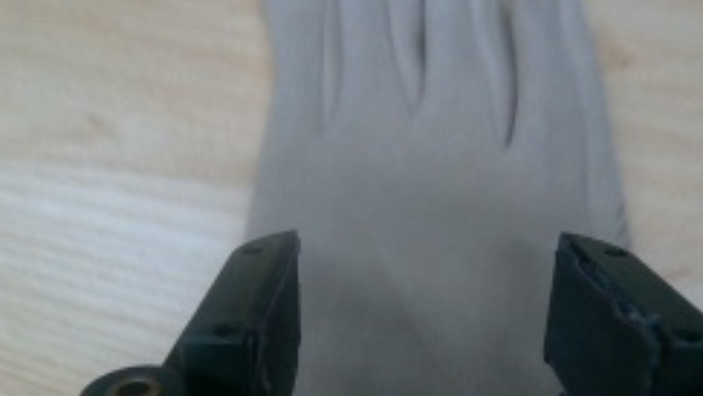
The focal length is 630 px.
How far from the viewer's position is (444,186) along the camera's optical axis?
0.14 metres

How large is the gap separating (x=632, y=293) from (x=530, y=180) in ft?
0.23

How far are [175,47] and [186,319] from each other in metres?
0.08

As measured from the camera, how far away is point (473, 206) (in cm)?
13.9

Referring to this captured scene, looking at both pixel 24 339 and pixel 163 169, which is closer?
pixel 24 339

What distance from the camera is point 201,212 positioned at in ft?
0.50

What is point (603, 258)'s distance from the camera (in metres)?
0.09

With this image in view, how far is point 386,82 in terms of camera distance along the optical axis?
0.558 ft

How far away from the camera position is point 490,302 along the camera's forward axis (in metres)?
0.12

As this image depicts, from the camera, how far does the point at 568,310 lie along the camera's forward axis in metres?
0.09

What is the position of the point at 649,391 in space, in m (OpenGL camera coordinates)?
(0.033, -0.021, -0.067)

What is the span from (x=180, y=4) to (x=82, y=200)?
71mm

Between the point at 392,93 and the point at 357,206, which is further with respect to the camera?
the point at 392,93

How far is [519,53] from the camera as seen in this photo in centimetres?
17.3

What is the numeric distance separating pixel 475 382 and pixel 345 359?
25 millimetres

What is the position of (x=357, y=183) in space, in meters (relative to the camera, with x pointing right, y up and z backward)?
(0.001, 0.003, -0.148)

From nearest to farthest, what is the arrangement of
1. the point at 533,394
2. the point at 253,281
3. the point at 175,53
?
the point at 253,281, the point at 533,394, the point at 175,53

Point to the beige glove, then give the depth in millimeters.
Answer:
[432,200], 141 millimeters
